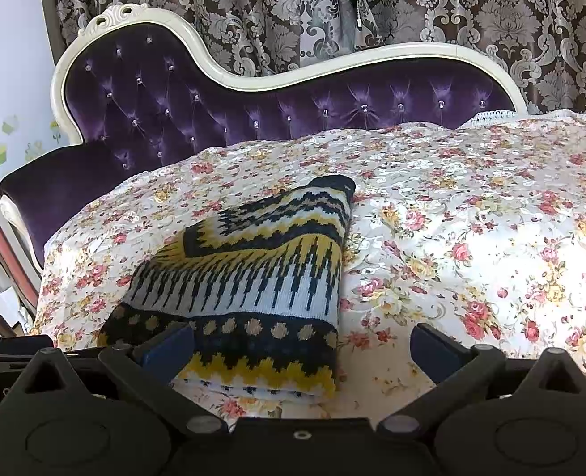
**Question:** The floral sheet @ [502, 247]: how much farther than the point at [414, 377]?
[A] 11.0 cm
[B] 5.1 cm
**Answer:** A

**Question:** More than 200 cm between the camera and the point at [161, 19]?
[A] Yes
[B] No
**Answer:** B

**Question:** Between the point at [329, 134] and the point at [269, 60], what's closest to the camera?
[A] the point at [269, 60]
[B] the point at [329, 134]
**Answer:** B

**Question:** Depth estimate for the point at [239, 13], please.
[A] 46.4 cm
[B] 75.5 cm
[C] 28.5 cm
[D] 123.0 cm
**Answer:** B

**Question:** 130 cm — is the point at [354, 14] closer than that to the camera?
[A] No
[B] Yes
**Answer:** B

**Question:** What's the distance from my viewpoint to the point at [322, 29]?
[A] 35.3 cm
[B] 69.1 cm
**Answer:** B

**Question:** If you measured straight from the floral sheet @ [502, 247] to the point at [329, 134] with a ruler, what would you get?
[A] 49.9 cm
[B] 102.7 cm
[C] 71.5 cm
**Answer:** A

